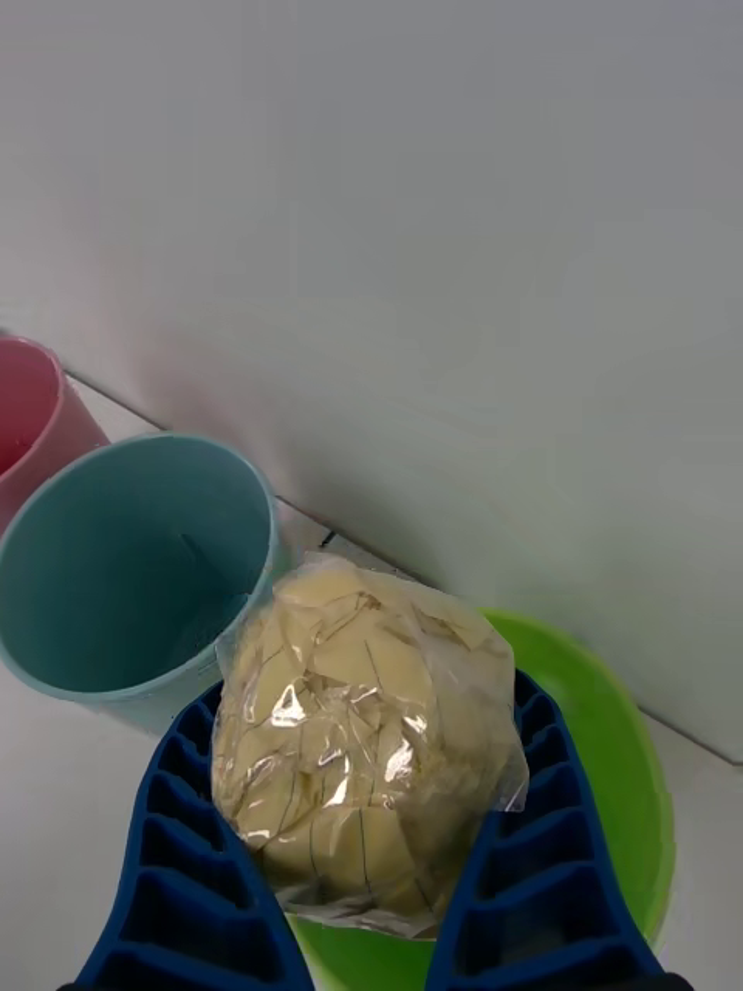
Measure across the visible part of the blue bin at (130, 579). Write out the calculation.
Physical size ≈ 17.2 cm
Opposite edges: (60, 699), (205, 441)
Apparent size = √((205 - 60)² + (699 - 441)²) = 296 px
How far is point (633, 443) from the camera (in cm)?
29.2
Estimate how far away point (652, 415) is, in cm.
27.5
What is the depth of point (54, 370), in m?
0.441
